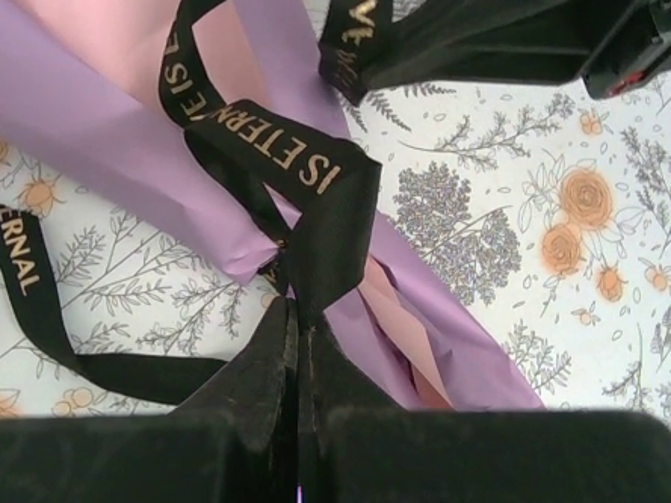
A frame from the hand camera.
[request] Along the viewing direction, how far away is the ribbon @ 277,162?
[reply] The distance between the camera and the ribbon @ 277,162 comes out to 7.2 in.
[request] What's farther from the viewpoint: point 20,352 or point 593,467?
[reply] For point 20,352 versus point 593,467, the deeper object is point 20,352.
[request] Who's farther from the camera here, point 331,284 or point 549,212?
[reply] Ranking point 331,284 and point 549,212 by depth, the farther comes out as point 549,212.
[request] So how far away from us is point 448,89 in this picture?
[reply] Point 448,89 has a depth from the camera of 14.6 in.
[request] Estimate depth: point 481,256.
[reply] Point 481,256 sits 14.0 in from the camera.
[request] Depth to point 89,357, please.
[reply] Point 89,357 has a depth from the camera of 10.8 in.
